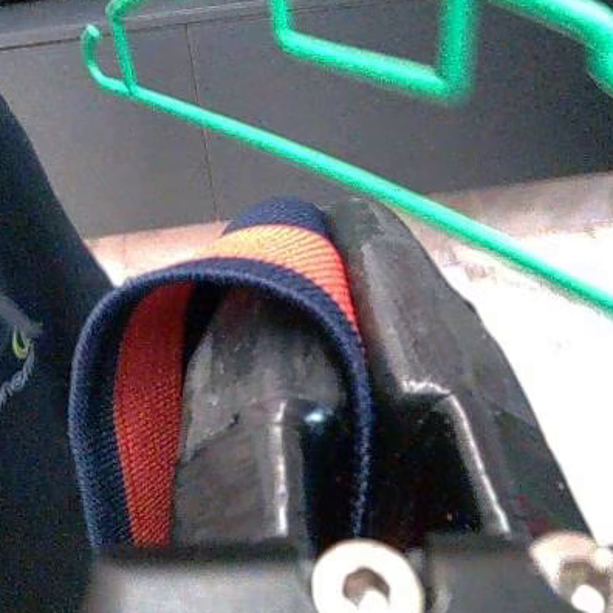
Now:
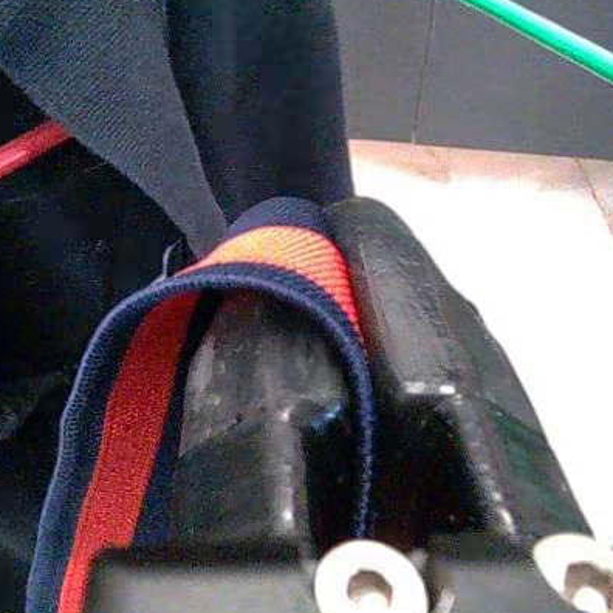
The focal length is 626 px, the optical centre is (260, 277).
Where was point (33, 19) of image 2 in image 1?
out of view
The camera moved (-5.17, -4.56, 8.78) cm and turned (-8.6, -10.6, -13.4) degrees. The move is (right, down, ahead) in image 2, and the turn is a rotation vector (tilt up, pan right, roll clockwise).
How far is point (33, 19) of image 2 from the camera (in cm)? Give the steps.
Match in image 1: out of view, so can't triangulate
Depth ≈ 13.7 cm
